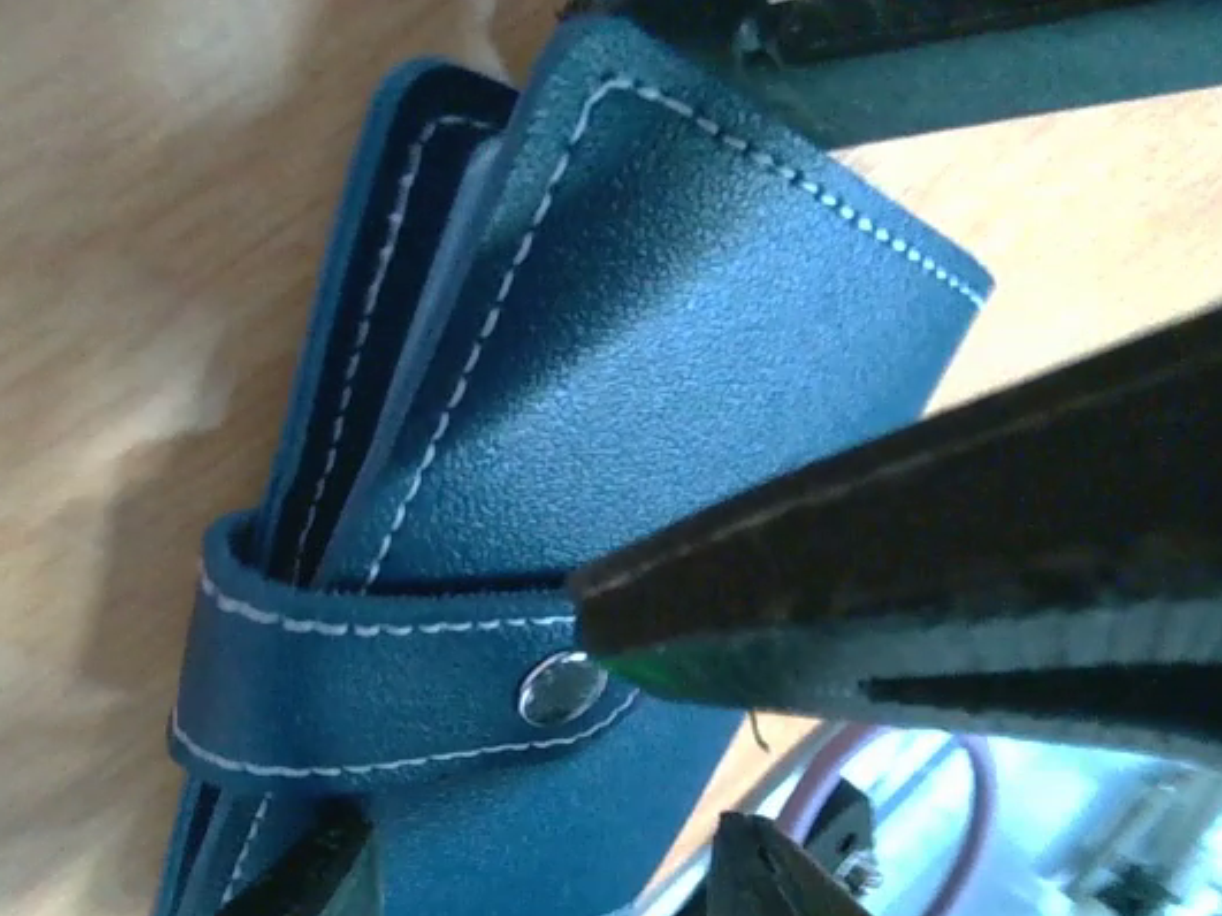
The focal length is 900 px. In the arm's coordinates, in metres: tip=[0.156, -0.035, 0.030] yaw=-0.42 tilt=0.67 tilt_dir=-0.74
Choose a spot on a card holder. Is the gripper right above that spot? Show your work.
Card holder: at (608, 302)
Spot straight below the gripper: (515, 827)
Gap right in the picture: about 0.011 m
Gap up in the picture: about 0.056 m
Picture right, in the arm's axes = (cos(yaw), sin(yaw)) = (cos(-0.42), sin(-0.42)) = (0.913, -0.408)
Picture up, in the arm's axes = (-sin(yaw), cos(yaw)) = (0.408, 0.913)
Move = gap right * picture right + gap up * picture up = 0.011 * (0.913, -0.408) + 0.056 * (0.408, 0.913) = (0.033, 0.047) m
Target = tip + move = (0.156, -0.035) + (0.033, 0.047) = (0.189, 0.012) m
Length of the move = sqrt(0.033^2 + 0.047^2) = 0.057 m
Lined up (within 0.02 m)? 0.057 >= 0.02, so no
